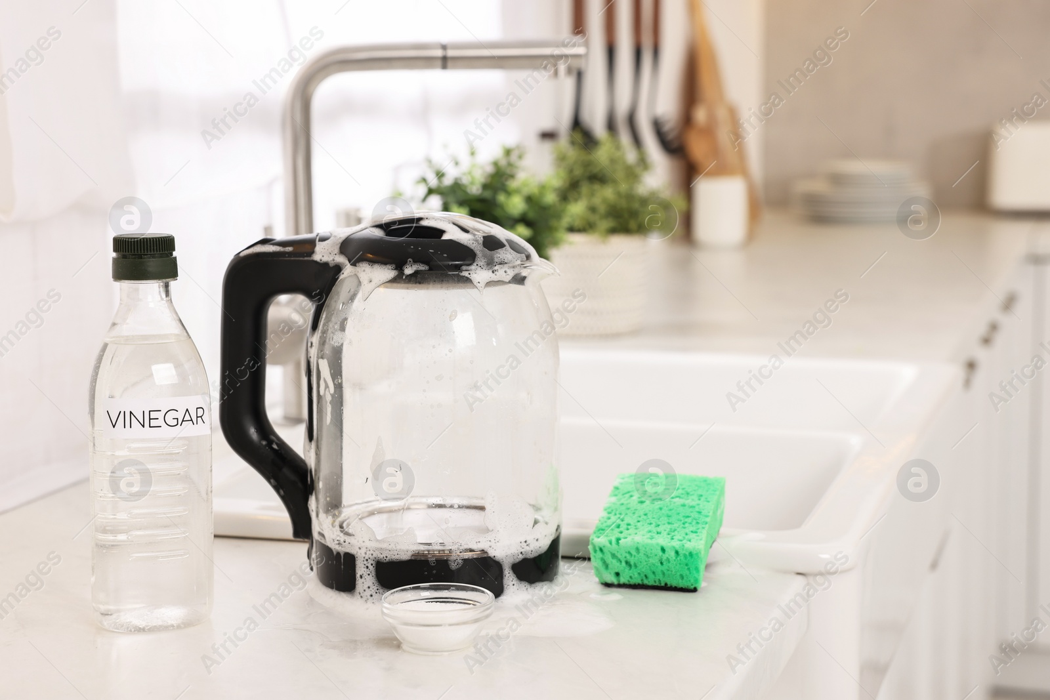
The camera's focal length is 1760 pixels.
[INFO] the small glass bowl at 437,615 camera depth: 95.4 centimetres
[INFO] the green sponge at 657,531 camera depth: 105.4 centimetres
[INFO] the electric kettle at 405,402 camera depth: 104.9 centimetres
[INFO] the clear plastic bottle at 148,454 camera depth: 99.1 centimetres
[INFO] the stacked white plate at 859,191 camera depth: 341.3 centimetres
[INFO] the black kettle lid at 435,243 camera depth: 101.7 centimetres
